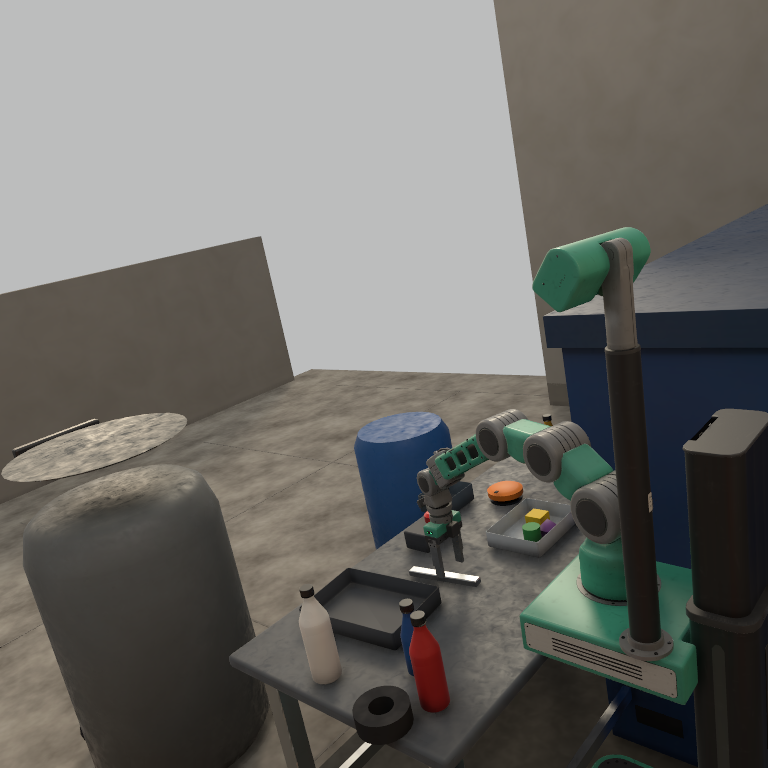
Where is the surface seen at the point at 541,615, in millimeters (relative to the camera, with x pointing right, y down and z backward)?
(303, 446, -1381)

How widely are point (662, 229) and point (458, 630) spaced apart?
3.537m

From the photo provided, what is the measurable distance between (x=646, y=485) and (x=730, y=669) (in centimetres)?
36.2

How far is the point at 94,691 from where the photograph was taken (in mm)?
2301

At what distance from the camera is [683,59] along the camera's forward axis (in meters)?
4.143

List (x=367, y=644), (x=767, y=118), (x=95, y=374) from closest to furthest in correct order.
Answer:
(x=367, y=644) → (x=767, y=118) → (x=95, y=374)

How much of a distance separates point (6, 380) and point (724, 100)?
5.481 meters

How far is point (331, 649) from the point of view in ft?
5.478

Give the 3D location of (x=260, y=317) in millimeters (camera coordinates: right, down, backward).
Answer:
(-1309, -705, -7603)

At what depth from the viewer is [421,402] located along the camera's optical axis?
6224mm

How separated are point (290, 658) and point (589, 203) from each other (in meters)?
3.879

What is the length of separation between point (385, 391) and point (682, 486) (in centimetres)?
499.9

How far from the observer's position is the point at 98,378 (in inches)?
249.01

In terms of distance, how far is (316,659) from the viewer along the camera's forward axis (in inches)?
65.44

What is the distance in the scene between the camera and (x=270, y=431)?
626.1 centimetres

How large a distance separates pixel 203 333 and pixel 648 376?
5838mm

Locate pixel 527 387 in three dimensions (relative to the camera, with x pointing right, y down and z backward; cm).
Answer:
(121.0, 3.0, -605.1)

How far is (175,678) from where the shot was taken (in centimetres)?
231.2

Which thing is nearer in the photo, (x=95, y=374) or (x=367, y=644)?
(x=367, y=644)

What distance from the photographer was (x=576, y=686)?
2523 mm

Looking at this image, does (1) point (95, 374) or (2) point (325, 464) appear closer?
(2) point (325, 464)

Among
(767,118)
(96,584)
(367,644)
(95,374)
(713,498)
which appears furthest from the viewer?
(95,374)

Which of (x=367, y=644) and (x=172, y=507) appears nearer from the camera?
(x=367, y=644)
